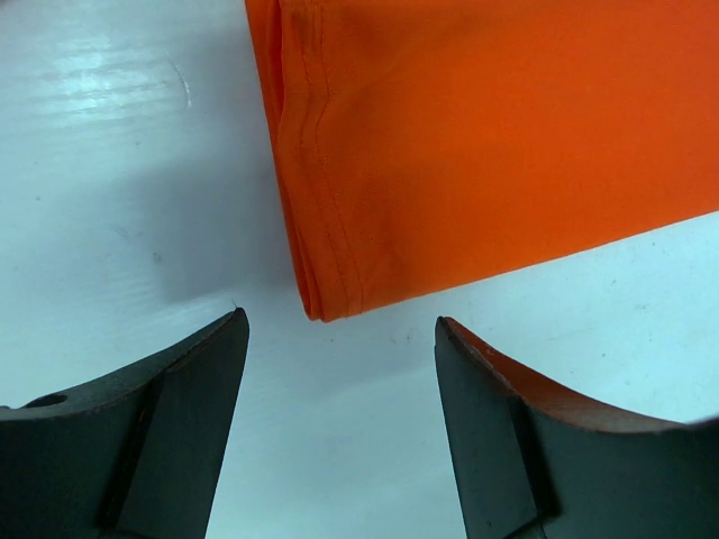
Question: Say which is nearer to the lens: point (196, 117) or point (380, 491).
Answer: point (196, 117)

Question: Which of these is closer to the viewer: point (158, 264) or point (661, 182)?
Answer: point (158, 264)

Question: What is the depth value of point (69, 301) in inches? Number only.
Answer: 6.4

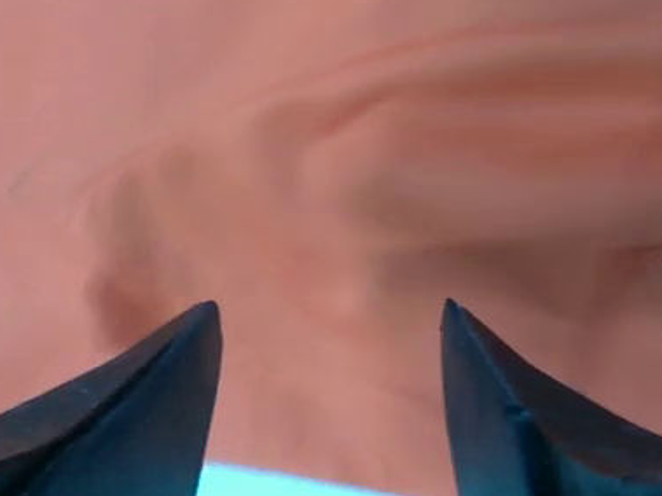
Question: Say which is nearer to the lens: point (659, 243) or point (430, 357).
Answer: point (659, 243)

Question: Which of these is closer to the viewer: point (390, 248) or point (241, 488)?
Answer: point (390, 248)

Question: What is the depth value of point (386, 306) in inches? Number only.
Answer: 7.9

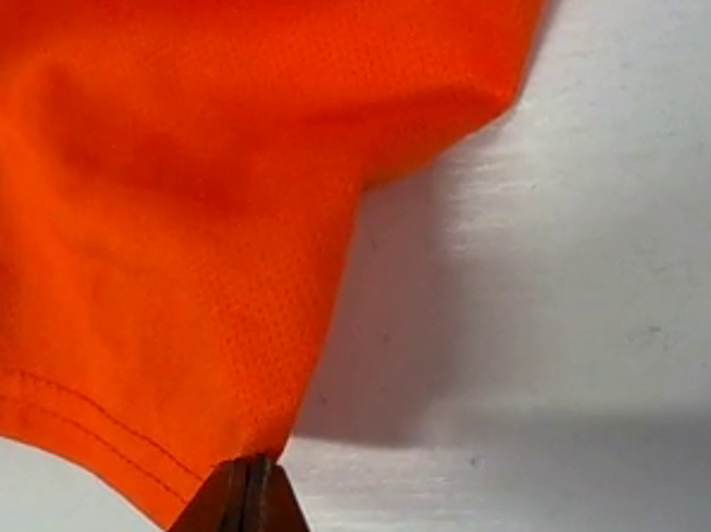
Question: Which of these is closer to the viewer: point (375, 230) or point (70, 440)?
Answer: point (375, 230)

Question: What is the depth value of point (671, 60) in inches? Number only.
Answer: 6.0

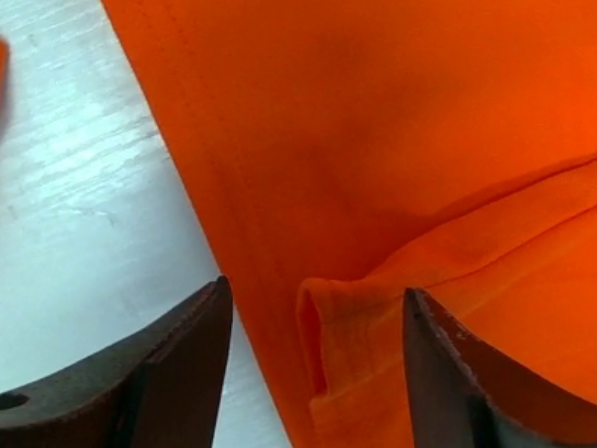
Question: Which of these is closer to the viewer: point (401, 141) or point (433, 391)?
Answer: point (433, 391)

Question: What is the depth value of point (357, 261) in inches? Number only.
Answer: 7.4

